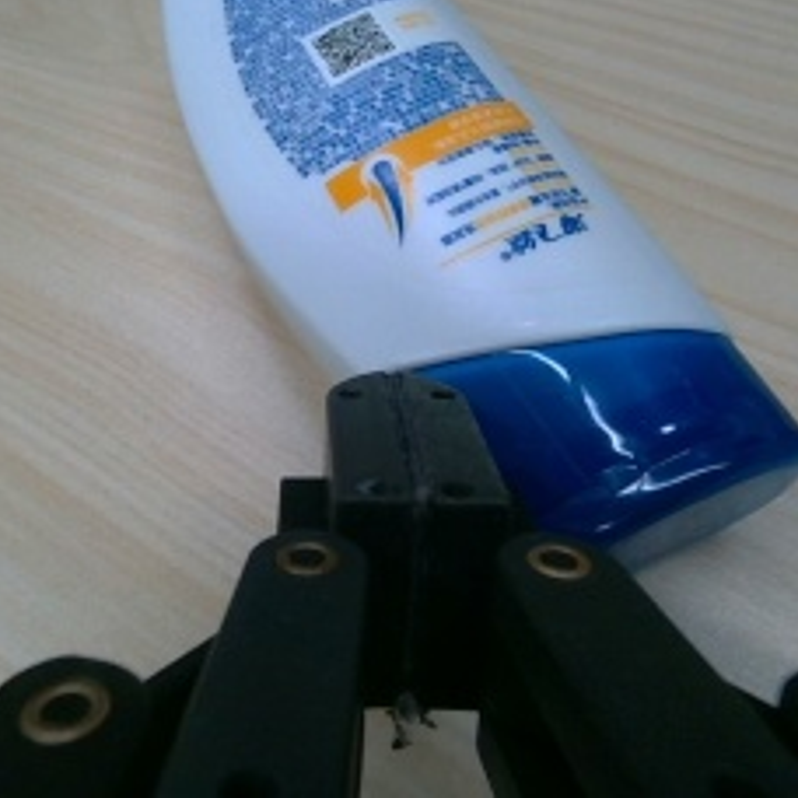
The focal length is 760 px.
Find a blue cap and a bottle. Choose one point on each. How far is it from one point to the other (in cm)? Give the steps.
Blue cap: pixel (645, 439), depth ~ 10.6 cm
Bottle: pixel (456, 260), depth ~ 12.3 cm
Offset across the image ~ 3.6 cm
Depth offset = 12.3 - 10.6 = 1.7 cm
Straight-line distance = sqrt(offset across the image**2 + depth offset**2) = sqrt(3.6**2 + 1.7**2) = 4.0 cm
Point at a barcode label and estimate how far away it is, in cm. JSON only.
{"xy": [355, 43], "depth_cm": 14.6}
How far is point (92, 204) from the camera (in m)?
0.172
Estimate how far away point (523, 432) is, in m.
0.090
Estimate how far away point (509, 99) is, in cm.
13.9
